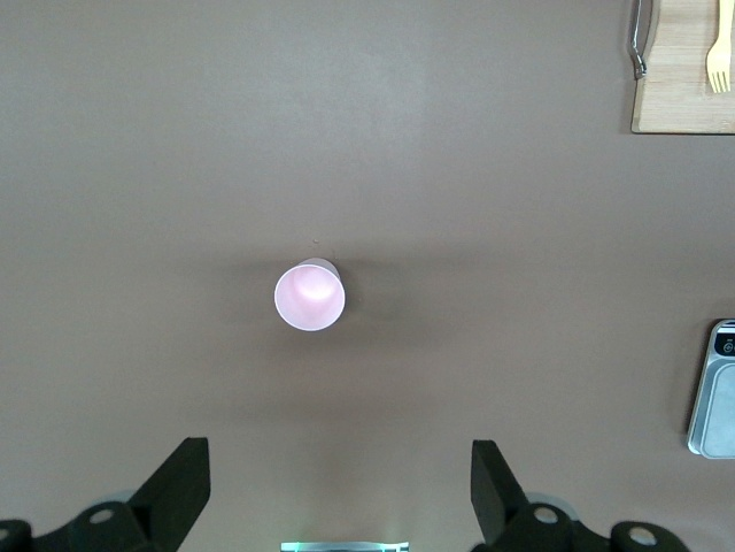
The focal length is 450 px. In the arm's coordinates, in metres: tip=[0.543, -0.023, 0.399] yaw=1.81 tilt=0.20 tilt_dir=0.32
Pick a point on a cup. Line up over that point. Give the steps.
Cup: at (310, 296)
Going straight down, the gripper lands at: (356, 238)
Offset right in the picture: about -0.060 m
Offset up in the picture: about -0.069 m
Picture right, in the arm's axes = (cos(yaw), sin(yaw)) = (cos(1.81), sin(1.81)) = (-0.237, 0.972)
Picture up, in the arm's axes = (-sin(yaw), cos(yaw)) = (-0.972, -0.237)
Move = offset right * picture right + offset up * picture up = -0.060 * (-0.237, 0.972) + (-0.069) * (-0.972, -0.237) = (0.081, -0.042) m
Target = tip + move = (0.543, -0.023) + (0.081, -0.042) = (0.624, -0.065) m
Length of the move = sqrt(0.081^2 + (-0.042)^2) = 0.091 m
Lined up already (within 0.02 m)? 0.091 >= 0.02, so no
